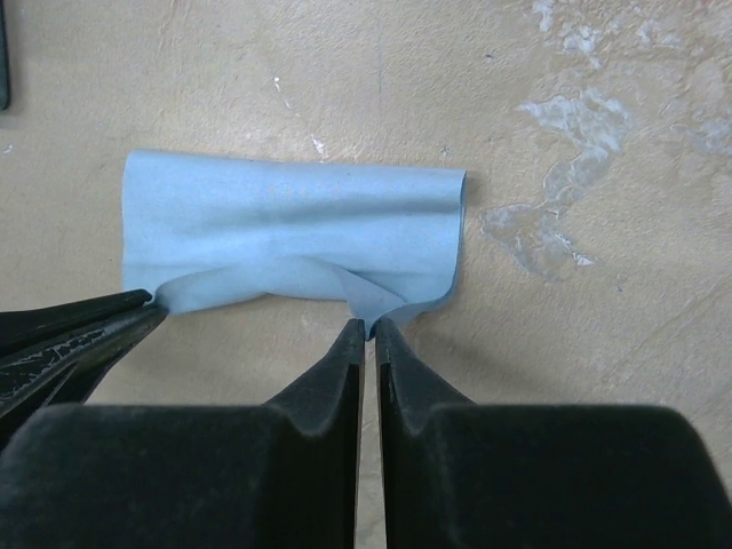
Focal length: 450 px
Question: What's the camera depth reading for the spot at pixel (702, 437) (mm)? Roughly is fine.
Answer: 148 mm

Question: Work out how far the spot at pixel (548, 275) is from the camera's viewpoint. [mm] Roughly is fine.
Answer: 151 mm

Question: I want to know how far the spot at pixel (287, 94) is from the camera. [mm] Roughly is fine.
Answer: 162 mm

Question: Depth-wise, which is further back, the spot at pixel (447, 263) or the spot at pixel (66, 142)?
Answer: the spot at pixel (66, 142)

